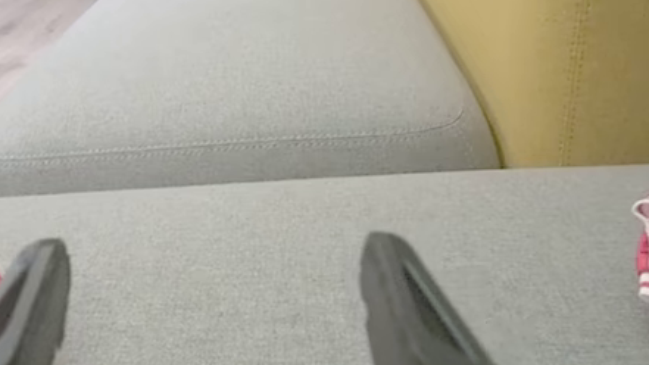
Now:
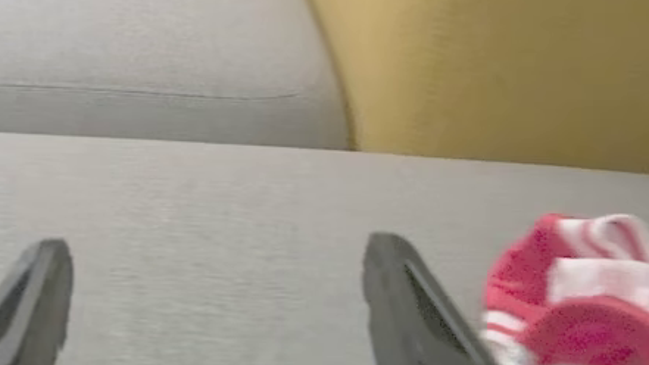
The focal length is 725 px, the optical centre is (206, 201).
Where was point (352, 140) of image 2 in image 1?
[501, 160]
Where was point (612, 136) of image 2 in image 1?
out of view
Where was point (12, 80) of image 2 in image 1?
[196, 142]
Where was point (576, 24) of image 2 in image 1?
out of view
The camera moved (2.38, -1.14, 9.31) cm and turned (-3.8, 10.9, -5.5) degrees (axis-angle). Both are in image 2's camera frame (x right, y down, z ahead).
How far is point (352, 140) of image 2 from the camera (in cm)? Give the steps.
In image 1: (501, 160)
Lens distortion: small
Without the rotation = (501, 160) rotated by (3.8, -10.9, 5.5) degrees = (356, 136)
Shift in x = 356 - 352 = 4 px, too small to triangulate
Depth by eye ≈ 64.7 cm
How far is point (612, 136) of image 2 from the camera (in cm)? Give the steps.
In image 1: out of view, so can't triangulate
Depth by eye ≈ 53.0 cm
